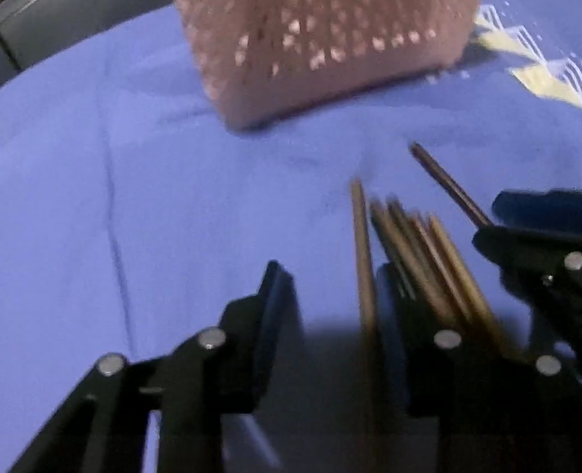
Q1. Give me the range from the camera to the blue cloth @ (46, 206). Roughly is fine.
A1. 16 centimetres.

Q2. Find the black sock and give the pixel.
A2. Not in the image.

Q3. Locate the pink basket and estimate the distance from the camera (cm).
A3. (323, 29), 13 centimetres

Q4. how far away is the surface at (139, 67) from the camera in this shot
Roughly is fine.
A4. 20 centimetres.

